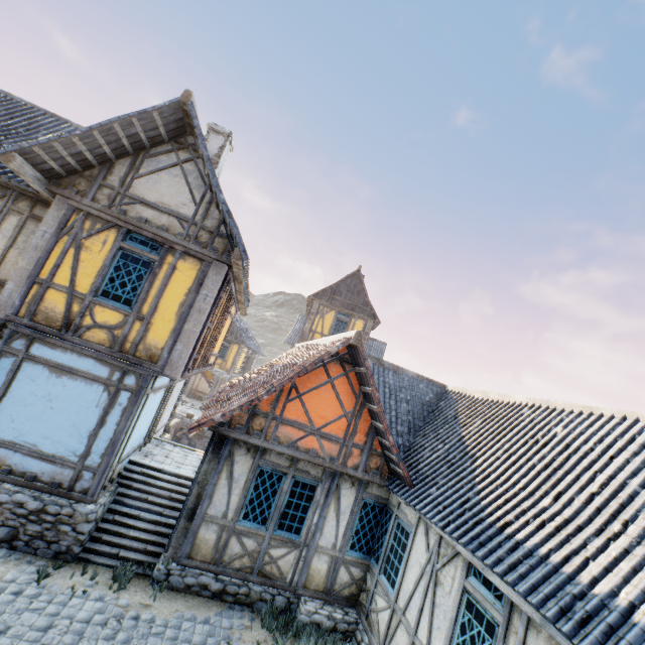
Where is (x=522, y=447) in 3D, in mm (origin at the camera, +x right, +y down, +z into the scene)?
(4030, 2527, 6496)

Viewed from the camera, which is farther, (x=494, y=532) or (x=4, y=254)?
(x=4, y=254)

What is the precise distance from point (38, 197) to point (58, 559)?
8189mm

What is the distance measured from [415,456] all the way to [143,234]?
8620mm

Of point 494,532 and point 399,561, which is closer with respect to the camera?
point 494,532

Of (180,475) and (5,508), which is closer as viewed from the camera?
(5,508)

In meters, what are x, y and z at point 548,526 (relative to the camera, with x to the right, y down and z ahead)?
(3.30, 2.98, 4.70)

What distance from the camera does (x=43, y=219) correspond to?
731 cm

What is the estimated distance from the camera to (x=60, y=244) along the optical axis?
734cm

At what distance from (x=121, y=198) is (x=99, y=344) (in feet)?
11.4

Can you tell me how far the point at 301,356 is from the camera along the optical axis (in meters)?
9.32

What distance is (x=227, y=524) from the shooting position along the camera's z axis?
7.25 metres

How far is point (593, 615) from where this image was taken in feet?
11.4

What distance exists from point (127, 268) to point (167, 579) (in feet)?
22.1

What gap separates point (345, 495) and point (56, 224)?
30.3 ft

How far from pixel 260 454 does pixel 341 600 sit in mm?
3932

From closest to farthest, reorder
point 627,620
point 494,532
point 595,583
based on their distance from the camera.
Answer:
point 627,620 → point 595,583 → point 494,532

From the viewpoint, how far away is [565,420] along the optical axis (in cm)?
656

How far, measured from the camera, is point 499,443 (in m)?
6.90

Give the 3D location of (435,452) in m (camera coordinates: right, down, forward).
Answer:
(2.78, 3.18, 7.91)

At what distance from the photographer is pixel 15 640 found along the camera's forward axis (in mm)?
4773

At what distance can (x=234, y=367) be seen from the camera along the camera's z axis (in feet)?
96.9

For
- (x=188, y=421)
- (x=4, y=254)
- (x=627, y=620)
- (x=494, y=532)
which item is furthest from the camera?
(x=188, y=421)
